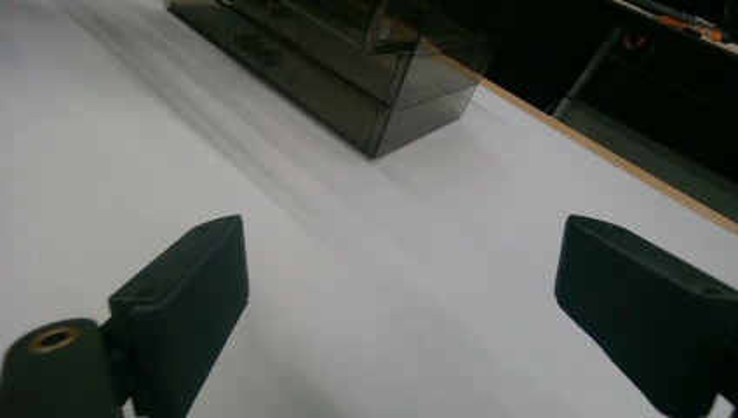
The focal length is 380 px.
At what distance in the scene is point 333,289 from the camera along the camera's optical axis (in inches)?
6.28

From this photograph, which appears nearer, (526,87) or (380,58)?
(380,58)

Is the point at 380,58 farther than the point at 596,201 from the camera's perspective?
No

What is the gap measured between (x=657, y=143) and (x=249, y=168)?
5.672 feet

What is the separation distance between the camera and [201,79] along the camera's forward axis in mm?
252

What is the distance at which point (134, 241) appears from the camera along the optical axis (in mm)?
148

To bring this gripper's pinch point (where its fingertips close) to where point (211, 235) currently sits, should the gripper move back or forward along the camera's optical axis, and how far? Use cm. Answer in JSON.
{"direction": "back", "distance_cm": 3.2}

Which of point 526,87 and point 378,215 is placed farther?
point 526,87

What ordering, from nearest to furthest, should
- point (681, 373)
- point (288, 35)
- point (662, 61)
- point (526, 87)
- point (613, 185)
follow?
point (681, 373), point (288, 35), point (613, 185), point (662, 61), point (526, 87)

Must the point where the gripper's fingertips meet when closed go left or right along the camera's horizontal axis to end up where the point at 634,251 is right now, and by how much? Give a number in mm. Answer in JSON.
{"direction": "right", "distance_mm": 45}

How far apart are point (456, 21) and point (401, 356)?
182 millimetres

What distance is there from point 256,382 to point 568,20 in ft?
5.597

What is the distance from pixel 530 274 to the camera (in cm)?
20.7

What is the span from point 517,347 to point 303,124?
0.180m

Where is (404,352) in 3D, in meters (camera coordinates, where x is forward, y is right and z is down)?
(0.148, 0.014, 0.056)

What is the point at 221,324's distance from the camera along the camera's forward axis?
0.266 ft

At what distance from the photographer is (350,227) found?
0.191 meters

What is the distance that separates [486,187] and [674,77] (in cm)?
155.2

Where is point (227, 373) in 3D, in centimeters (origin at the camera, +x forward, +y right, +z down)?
(12.2, -4.6, 5.4)

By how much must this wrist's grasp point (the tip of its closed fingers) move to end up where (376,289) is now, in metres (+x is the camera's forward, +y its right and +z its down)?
(0.054, -0.005, 0.029)

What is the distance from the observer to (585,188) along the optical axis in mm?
306

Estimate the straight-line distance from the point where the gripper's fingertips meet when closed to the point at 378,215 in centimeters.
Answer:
9.3

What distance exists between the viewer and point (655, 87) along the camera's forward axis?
1383 mm

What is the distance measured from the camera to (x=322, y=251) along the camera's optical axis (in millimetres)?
173

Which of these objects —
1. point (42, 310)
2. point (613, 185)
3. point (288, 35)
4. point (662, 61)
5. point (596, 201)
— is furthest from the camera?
point (662, 61)

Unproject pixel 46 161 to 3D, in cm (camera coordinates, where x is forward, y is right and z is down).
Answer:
(16.3, -14.0, -2.1)

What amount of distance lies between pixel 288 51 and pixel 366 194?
0.379ft
